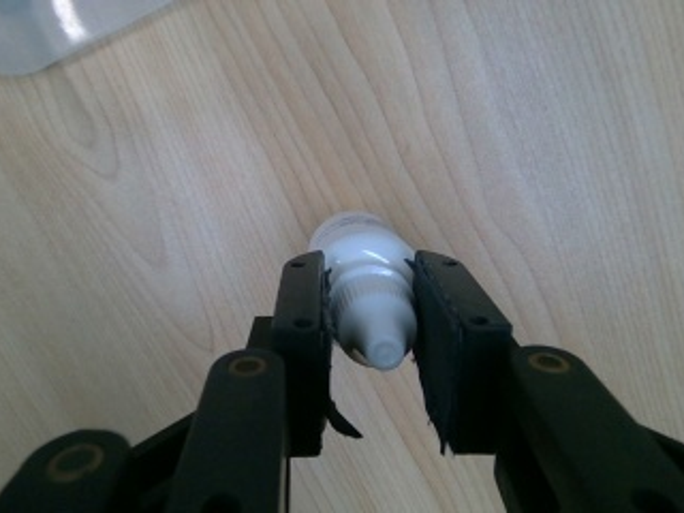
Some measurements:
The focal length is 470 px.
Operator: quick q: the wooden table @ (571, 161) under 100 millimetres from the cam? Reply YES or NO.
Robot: NO.
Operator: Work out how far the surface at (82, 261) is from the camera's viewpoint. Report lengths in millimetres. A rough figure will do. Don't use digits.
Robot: One hundred seventy-six millimetres.
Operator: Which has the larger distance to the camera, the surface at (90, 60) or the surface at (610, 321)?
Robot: The surface at (610, 321).
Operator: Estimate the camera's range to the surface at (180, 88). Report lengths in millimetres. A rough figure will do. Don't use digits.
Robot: One hundred sixty-four millimetres.
